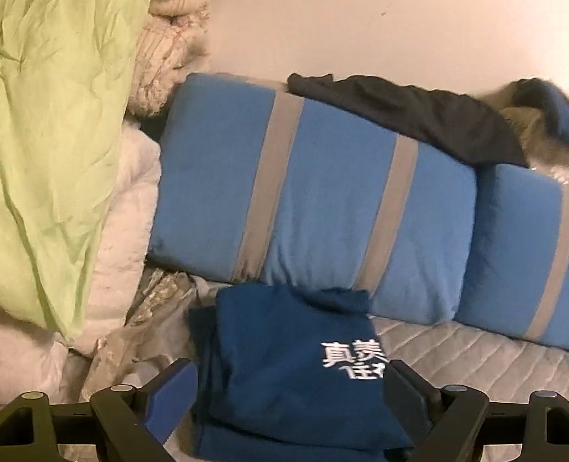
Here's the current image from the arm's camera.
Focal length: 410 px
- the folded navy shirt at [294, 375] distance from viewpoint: 453 millimeters.
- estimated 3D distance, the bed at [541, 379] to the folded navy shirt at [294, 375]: 489 millimeters.
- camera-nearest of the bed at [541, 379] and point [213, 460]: Point [213, 460].
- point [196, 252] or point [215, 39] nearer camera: Point [196, 252].
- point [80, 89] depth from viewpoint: 307 millimeters.
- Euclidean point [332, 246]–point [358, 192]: 94 millimeters.
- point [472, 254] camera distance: 679 millimeters.
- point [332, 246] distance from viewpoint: 637 millimeters.
